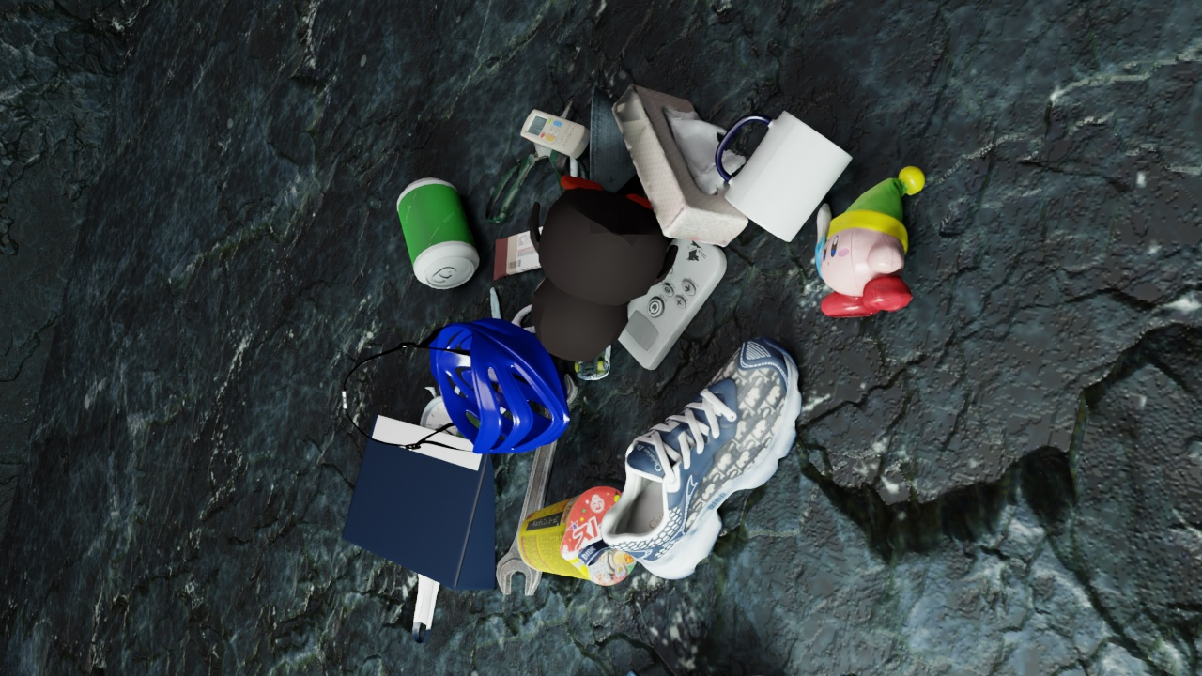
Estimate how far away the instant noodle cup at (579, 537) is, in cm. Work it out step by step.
Opposite edges: (522, 558), (634, 558)
True span parallel to the image plane ≈ 12.0 cm
Span in the image = 634 - 522 = 112 px
Focal length ≈ 860 px
Depth = focal length · true span / span in the image = 860 · 12.0 / 112 = 92.1 cm
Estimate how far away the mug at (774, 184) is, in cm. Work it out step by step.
Opposite edges: (726, 132), (821, 202)
True span parallel to the image plane ≈ 11.2 cm
Span in the image = √((821 - 726)² + (202 - 132)²) = 118 px
Depth = focal length · true span / span in the image = 860 · 11.2 / 118 = 81.6 cm
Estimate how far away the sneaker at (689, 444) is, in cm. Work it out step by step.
Opposite edges: (787, 351), (623, 552)
True span parallel to the image plane ≈ 24.6 cm
Span in the image = √((787 - 623)² + (552 - 351)²) = 259 px
Depth = focal length · true span / span in the image = 860 · 24.6 / 259 = 81.7 cm
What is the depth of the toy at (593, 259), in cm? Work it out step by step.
Opposite edges: (588, 180), (588, 361)
True span parallel to the image plane ≈ 19.0 cm
Span in the image = 361 - 180 = 181 px
Depth = focal length · true span / span in the image = 860 · 19.0 / 181 = 90.3 cm
